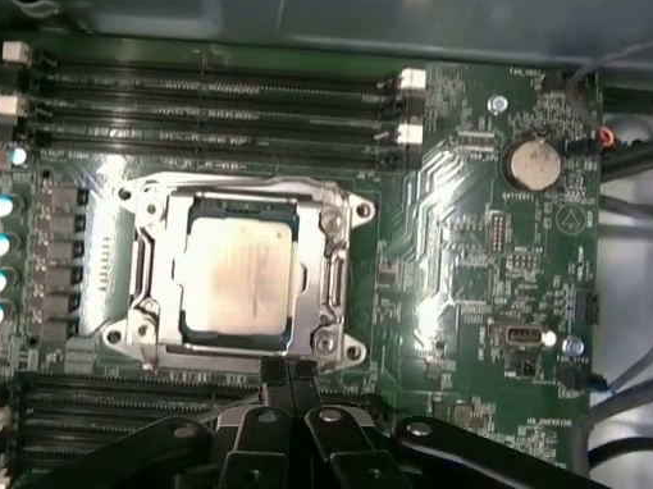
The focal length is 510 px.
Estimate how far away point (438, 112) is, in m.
0.203
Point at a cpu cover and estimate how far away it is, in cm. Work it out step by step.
Position in the image: (158, 260)
Opposite edges: (230, 370), (238, 177)
Span in the image = sqrt((238 - 230)^2 + (370 - 177)^2) = 193 px
Physical span ≈ 7.5 cm
Distance from the camera = focal length * physical span / span in the image = 510 * 7.5 / 193 = 19.8 cm
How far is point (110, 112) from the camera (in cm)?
19.9
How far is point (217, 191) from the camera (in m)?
0.197
